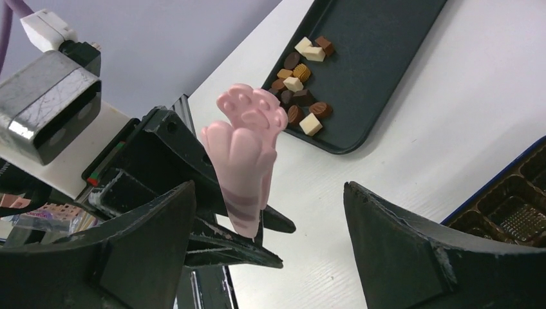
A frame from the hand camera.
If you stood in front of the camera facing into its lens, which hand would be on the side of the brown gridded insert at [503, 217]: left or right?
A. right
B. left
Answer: B
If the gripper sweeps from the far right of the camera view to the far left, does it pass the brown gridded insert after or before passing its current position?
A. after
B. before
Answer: B
